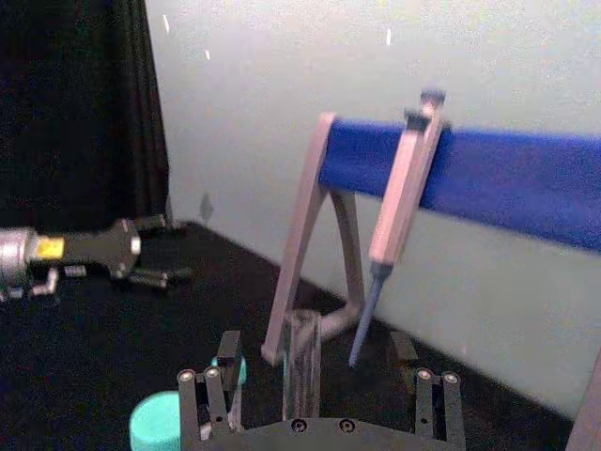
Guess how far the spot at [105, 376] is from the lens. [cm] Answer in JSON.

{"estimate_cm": 39}

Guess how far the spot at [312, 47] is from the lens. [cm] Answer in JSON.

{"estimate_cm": 52}

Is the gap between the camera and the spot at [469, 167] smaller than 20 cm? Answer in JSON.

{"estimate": false}

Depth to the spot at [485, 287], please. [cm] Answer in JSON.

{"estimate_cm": 40}

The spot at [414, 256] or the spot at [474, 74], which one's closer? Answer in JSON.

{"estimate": "spot at [474, 74]"}

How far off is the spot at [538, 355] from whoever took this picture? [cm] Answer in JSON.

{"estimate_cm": 37}

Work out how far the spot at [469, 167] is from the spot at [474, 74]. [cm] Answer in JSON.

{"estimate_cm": 15}

